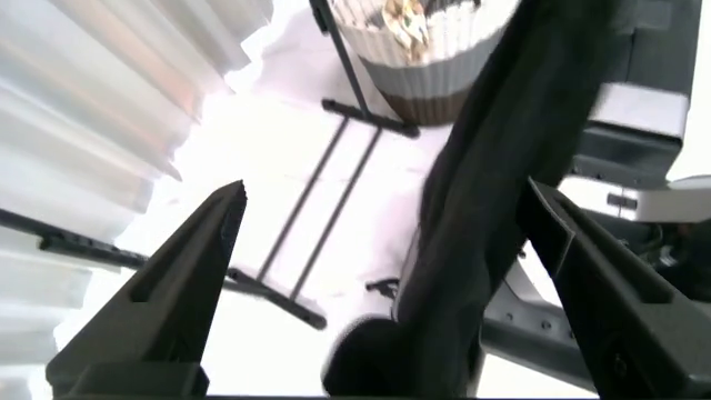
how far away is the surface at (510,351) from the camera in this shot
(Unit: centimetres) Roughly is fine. I'd estimate 33 centimetres.
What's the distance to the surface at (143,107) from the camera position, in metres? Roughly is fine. The depth is 1.23 metres.
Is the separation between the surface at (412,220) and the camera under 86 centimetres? No.
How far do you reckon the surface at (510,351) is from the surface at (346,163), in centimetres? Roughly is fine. About 102 centimetres apart.
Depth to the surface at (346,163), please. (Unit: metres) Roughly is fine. I'd say 1.29 metres.
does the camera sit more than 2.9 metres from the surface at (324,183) No.
